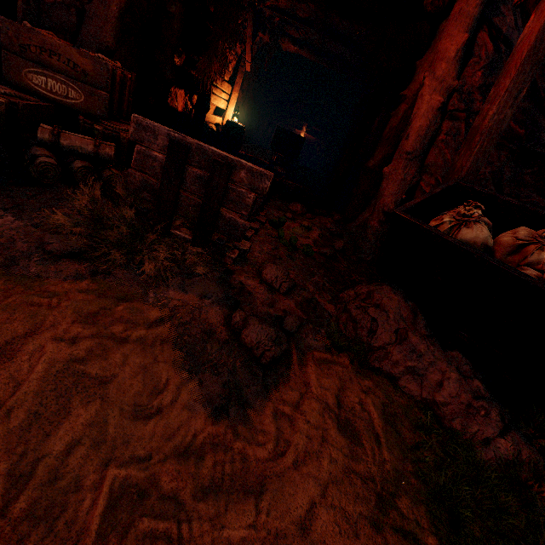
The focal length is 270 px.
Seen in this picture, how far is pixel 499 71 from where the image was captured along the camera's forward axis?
419 cm

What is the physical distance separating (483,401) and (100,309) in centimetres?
268

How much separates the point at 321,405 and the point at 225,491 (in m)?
0.76

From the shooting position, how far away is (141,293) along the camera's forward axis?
6.58 ft

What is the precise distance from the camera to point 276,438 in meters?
1.61

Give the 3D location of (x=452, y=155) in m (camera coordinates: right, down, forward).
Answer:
(2.65, -1.72, 4.00)

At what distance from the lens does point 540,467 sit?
6.11 feet

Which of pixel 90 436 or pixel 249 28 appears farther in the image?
pixel 249 28

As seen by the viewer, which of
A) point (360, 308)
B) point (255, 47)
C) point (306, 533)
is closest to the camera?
point (306, 533)

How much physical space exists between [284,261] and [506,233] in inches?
80.7

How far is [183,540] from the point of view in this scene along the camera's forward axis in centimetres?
114

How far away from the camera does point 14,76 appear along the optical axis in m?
2.98

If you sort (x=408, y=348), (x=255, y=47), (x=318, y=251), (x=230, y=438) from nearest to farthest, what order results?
(x=230, y=438) → (x=408, y=348) → (x=318, y=251) → (x=255, y=47)

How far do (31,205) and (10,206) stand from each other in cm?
14

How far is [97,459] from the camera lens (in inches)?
48.3

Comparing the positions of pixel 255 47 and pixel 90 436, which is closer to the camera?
pixel 90 436

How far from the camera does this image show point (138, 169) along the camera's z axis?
2.26m

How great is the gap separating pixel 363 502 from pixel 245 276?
6.04 ft

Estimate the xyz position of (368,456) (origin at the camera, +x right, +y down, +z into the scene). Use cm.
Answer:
(57, 109, 162)

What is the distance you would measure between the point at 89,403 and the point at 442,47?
19.2 ft

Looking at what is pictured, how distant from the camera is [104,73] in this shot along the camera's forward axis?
2.99 meters

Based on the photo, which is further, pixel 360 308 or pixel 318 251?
pixel 318 251

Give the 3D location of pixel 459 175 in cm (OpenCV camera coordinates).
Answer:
(208, -108, 304)
